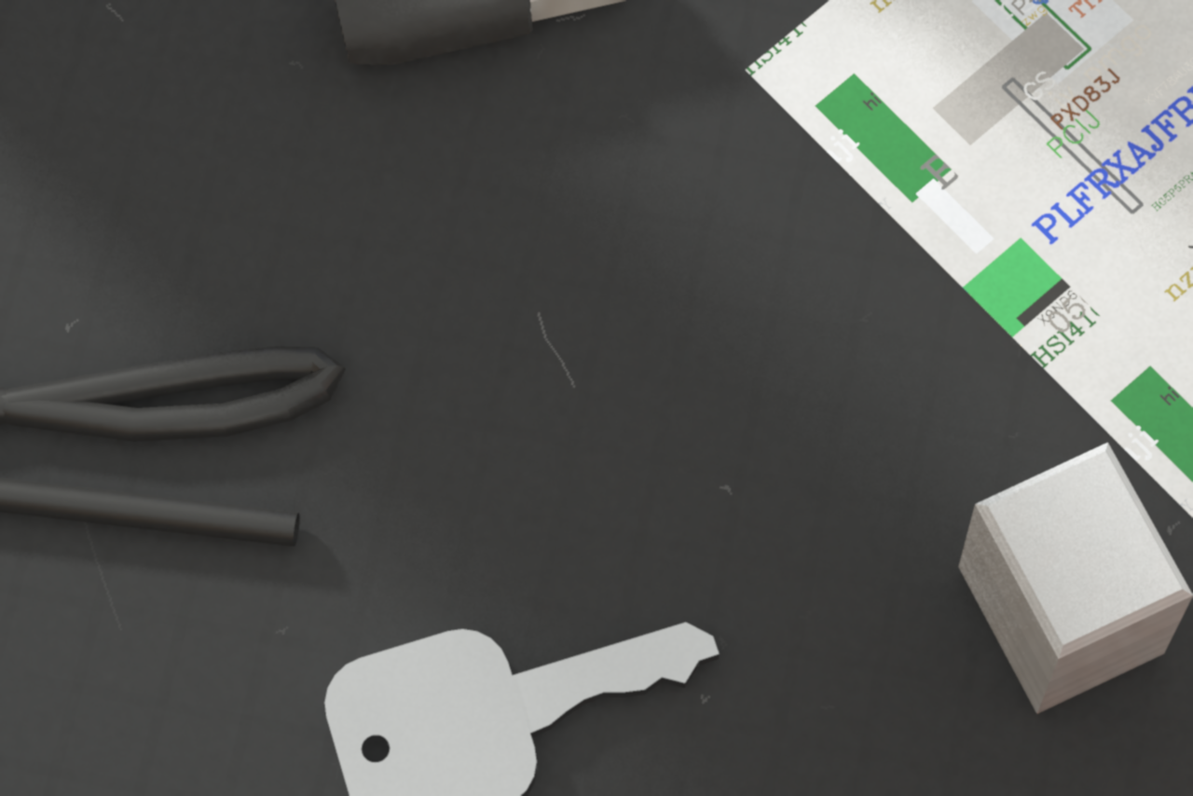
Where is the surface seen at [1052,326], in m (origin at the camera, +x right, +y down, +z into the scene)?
(0.067, -0.010, 0.504)

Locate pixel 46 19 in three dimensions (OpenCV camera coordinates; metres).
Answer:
(-0.084, -0.058, 0.524)

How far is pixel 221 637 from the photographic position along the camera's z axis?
0.491 meters

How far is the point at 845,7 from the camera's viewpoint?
20.54 inches

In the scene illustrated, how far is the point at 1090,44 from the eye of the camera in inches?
20.42

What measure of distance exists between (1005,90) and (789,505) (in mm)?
73

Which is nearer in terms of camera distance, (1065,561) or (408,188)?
(1065,561)

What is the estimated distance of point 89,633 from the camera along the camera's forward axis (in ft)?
1.612

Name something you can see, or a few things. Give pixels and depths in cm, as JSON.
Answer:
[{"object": "key", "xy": [482, 708], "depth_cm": 48.2}]

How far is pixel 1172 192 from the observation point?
51.0 centimetres

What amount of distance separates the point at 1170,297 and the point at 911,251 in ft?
0.125

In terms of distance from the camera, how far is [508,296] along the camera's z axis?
0.507 meters

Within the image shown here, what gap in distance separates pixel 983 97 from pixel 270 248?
10.9cm

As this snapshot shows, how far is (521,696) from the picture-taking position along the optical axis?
483 mm

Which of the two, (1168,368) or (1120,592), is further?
(1168,368)

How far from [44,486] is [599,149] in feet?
0.315

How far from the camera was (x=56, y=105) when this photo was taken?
1.704ft

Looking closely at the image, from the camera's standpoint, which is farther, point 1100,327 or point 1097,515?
point 1100,327
